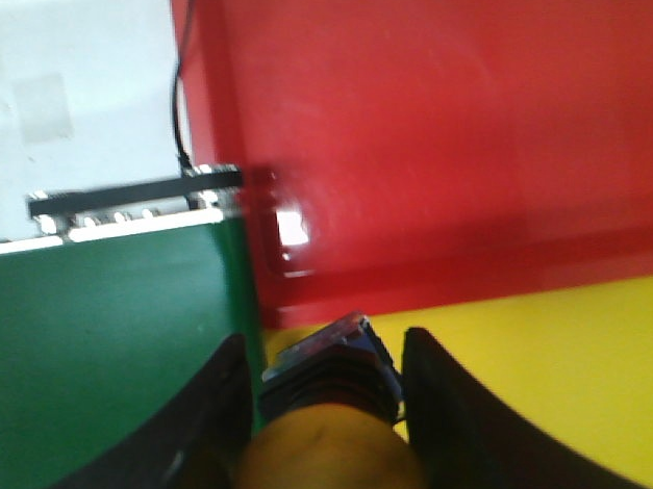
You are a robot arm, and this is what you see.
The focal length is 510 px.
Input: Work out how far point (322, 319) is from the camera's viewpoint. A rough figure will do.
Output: Roughly 11 inches from the viewpoint.
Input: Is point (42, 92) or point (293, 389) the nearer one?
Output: Going with point (293, 389).
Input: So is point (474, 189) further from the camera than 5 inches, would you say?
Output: yes
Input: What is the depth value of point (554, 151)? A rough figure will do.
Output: It's roughly 12 inches from the lens.
